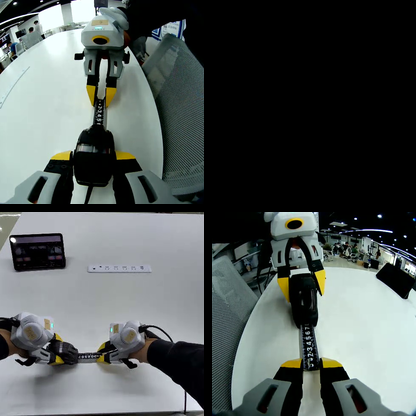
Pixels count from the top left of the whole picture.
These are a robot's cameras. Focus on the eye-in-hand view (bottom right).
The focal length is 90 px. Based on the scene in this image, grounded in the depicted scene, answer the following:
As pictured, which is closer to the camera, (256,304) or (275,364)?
(275,364)

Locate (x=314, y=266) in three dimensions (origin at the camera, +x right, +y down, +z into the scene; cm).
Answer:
(0.1, -8.8, 14.9)

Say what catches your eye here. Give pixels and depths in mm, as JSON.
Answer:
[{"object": "blade", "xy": [307, 343], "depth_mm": 133}]

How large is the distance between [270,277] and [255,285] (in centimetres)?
28.2

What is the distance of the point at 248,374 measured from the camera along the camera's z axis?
94mm

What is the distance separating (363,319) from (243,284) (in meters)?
0.344

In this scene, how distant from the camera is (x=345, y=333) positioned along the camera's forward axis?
0.159 meters

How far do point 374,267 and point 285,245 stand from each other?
4842 millimetres

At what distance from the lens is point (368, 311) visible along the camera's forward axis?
20.1 cm

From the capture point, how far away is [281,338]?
15.2 centimetres

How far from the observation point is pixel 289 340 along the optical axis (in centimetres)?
14.8

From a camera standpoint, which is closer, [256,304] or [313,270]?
[313,270]

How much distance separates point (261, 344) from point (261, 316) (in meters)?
0.078

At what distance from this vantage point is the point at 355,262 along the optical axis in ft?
11.818

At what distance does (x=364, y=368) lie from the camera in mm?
108

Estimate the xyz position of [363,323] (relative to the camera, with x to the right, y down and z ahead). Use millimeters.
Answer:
(109, 19, 175)

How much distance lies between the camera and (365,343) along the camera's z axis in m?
0.141

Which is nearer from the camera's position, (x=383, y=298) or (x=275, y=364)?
(x=275, y=364)
